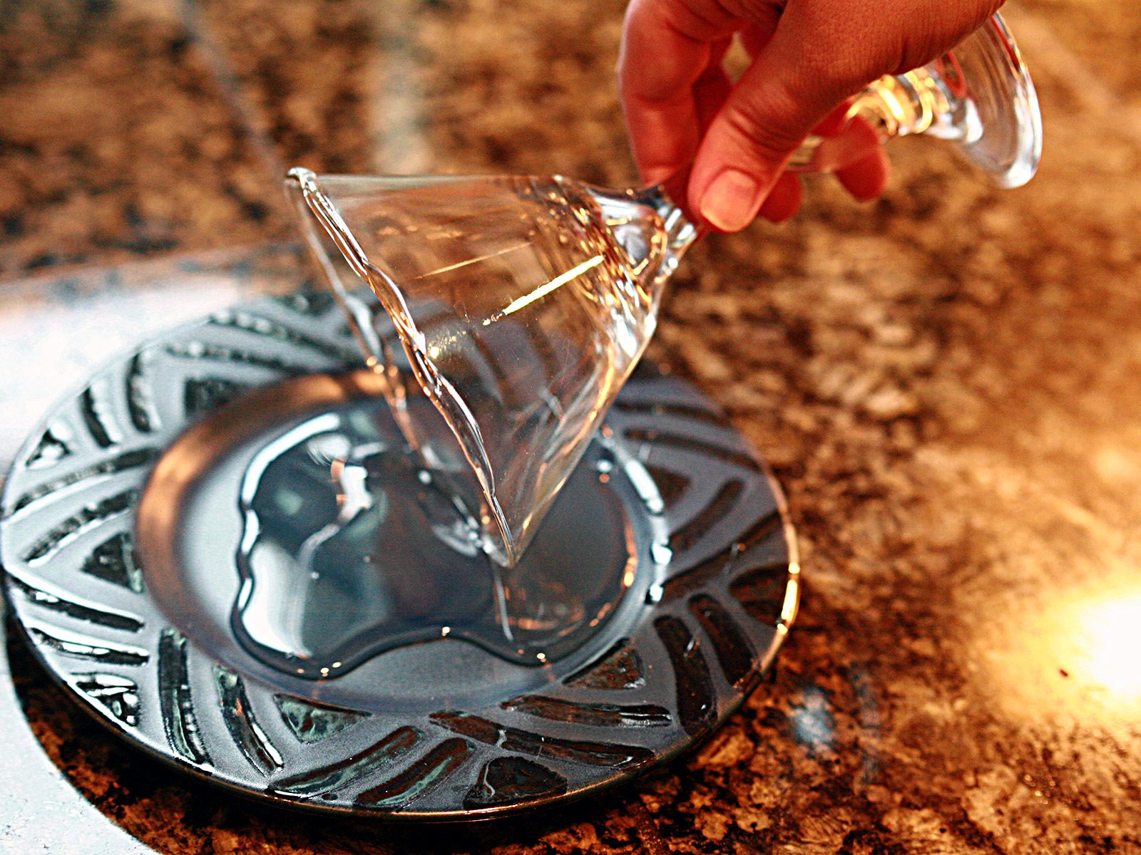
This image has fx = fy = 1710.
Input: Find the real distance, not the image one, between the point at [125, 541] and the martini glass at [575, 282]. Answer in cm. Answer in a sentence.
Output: Taking depth into account, the point at [125, 541] and the martini glass at [575, 282] are 12.0 centimetres apart.
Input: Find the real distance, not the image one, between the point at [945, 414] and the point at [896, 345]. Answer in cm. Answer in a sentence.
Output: Taking depth into account, the point at [945, 414] and the point at [896, 345] are 3.4 centimetres apart.
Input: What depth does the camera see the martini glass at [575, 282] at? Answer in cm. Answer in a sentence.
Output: The z-distance from the camera to the martini glass at [575, 282] is 39.5 centimetres.
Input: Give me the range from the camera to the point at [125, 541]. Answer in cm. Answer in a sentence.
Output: Looking through the camera, the point at [125, 541] is about 39.8 centimetres away.
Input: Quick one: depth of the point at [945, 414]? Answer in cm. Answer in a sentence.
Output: The camera sees the point at [945, 414] at a depth of 49.7 centimetres.
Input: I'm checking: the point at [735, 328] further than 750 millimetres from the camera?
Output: no
